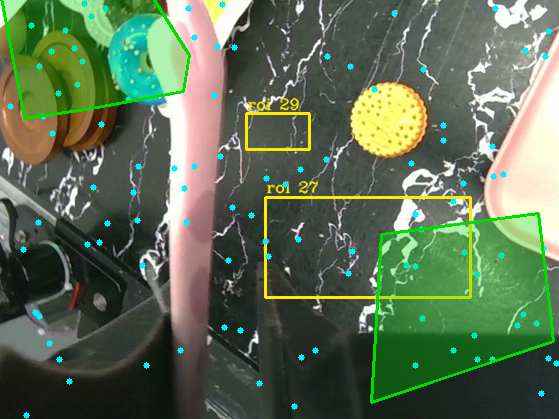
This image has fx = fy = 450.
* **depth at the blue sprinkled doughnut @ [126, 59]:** 33.5cm.
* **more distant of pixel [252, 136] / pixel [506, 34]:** Pixel [252, 136].
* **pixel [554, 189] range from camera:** 26.4cm.
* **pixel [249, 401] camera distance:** 40.5cm.
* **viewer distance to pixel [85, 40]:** 42.8cm.
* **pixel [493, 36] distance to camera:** 26.9cm.
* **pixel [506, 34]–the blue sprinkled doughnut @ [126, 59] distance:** 25.8cm.
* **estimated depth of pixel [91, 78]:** 39.9cm.
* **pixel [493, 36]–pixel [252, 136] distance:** 17.7cm.
